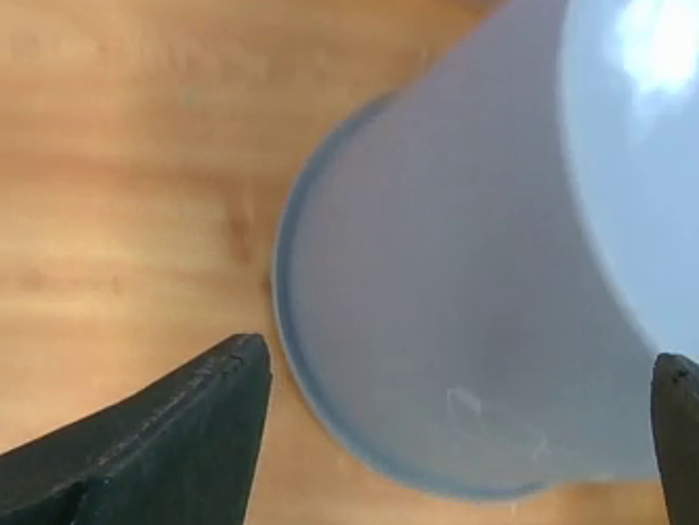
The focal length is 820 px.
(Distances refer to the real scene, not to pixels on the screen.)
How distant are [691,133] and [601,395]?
7.9 cm

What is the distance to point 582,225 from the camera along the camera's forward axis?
0.206 m

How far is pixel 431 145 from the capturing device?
28.3cm

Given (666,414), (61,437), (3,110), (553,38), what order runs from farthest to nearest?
(3,110) → (553,38) → (666,414) → (61,437)

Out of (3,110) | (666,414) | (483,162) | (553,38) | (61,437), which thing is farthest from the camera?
(3,110)

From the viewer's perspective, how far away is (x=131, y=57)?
17.90 inches

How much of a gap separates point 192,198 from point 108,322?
7.7cm

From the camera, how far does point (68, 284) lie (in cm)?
42.6

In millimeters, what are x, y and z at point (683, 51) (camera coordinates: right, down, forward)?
(94, -60, 221)

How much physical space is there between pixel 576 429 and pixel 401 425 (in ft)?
0.427

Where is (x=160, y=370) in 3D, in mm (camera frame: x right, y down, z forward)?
(-94, 55, 430)

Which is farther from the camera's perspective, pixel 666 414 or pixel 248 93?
pixel 248 93

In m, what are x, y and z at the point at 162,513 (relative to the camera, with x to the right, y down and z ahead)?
(-0.022, 0.031, 0.103)

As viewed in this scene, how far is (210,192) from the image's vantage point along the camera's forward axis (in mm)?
453

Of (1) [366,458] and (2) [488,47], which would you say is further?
(1) [366,458]

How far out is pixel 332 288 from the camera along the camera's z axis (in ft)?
1.266

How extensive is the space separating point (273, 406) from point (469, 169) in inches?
8.92

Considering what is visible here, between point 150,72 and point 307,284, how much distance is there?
14.6 cm

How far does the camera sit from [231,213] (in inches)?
17.87

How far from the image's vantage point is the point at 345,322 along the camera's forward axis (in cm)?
37.9

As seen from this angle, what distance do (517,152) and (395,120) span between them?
10.9cm

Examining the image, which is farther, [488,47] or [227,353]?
[488,47]

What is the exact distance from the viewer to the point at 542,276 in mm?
228
